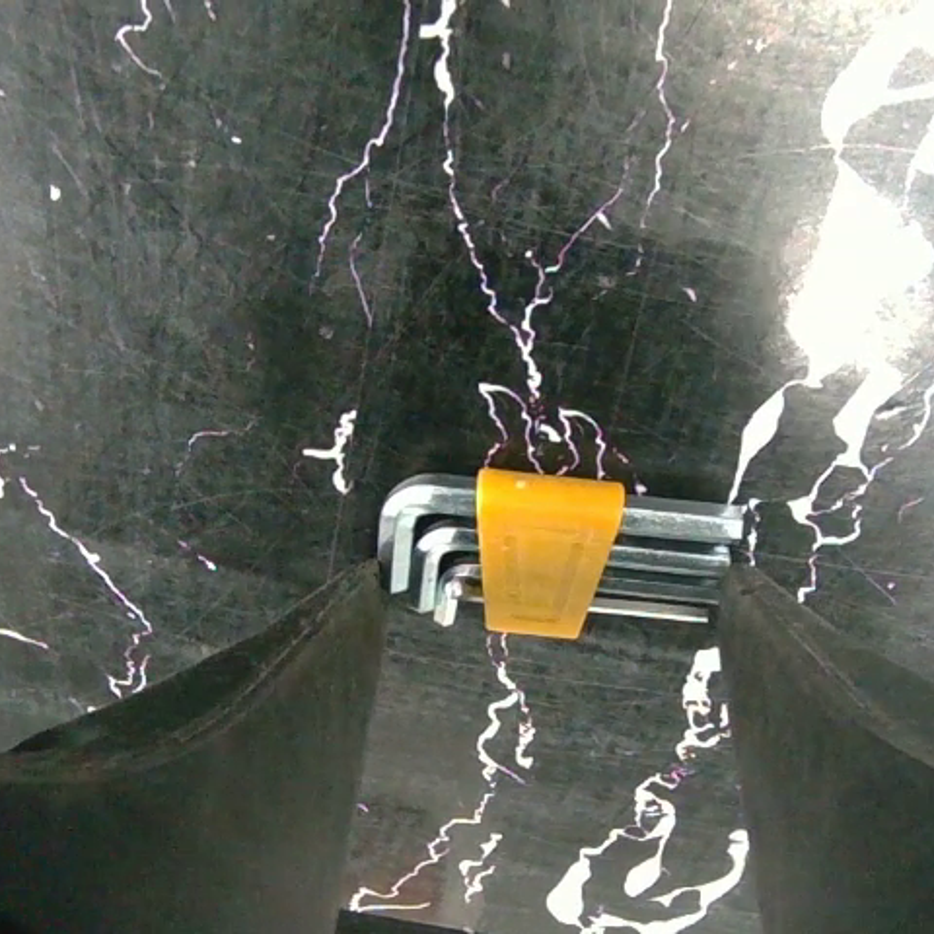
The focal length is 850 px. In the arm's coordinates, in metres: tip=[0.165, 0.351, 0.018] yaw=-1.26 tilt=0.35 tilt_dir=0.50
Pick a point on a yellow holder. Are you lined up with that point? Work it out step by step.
Yellow holder: pixel (545, 516)
Spot straight below the gripper: (517, 575)
Gap right in the image ~ 0.006 m
Gap up in the image ~ 0.017 m
Image right, in the arm's axes = (cos(yaw), sin(yaw)) = (cos(-1.26), sin(-1.26)) = (0.306, -0.952)
Image up, in the arm's axes = (-sin(yaw), cos(yaw)) = (0.952, 0.306)
Move = gap right * image right + gap up * image up = 0.006 * (0.306, -0.952) + 0.017 * (0.952, 0.306) = (0.018, -0.001) m
New position = tip + move = (0.165, 0.351) + (0.018, -0.001) = (0.183, 0.350) m
Distance to move = sqrt(0.018**2 + (-0.001)**2) = 0.018 m
Lined up (within 0.02 m)? 0.018 < 0.02, so yes
